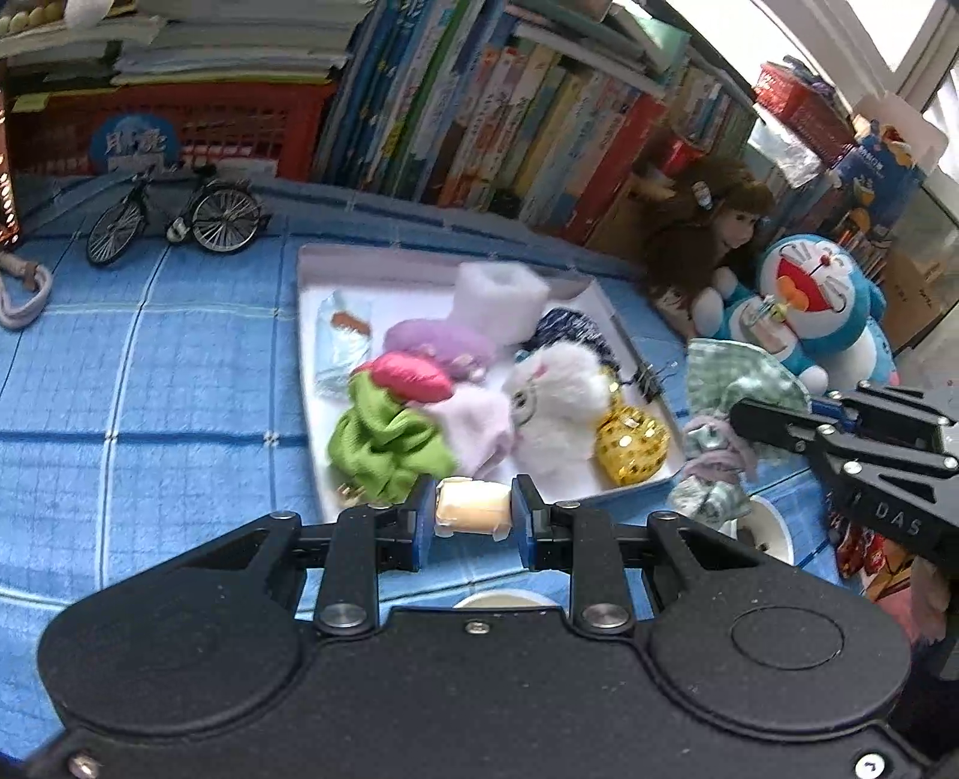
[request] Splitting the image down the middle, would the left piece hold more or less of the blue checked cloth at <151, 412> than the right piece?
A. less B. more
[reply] B
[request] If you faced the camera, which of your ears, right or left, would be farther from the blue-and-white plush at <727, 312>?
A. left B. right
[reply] B
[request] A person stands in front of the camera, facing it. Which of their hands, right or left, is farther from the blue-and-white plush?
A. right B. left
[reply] A
